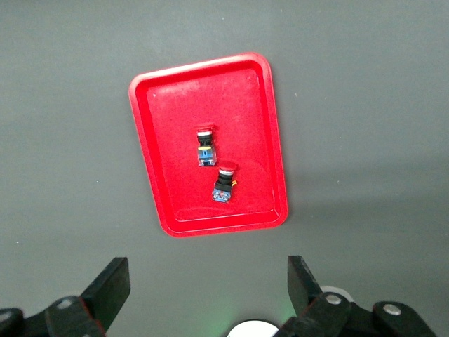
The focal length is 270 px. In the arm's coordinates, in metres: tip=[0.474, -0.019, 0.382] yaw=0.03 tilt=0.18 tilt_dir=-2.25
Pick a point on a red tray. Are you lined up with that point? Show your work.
Red tray: at (175, 104)
Spot straight below the gripper: (244, 158)
Offset right in the image ≈ -0.135 m
Offset up in the image ≈ 0.108 m
Image right, in the arm's axes = (cos(yaw), sin(yaw)) = (cos(0.03), sin(0.03)) = (1.000, 0.030)
Image up, in the arm's axes = (-sin(yaw), cos(yaw)) = (-0.030, 1.000)
Move = offset right × image right + offset up × image up = -0.135 × (1.000, 0.030) + 0.108 × (-0.030, 1.000) = (-0.138, 0.104) m
New position = tip + move = (0.474, -0.019) + (-0.138, 0.104) = (0.336, 0.085) m
Distance to move = √((-0.138)² + 0.104²) = 0.173 m
Lined up (within 0.02 m)? 0.173 ≥ 0.02, so no
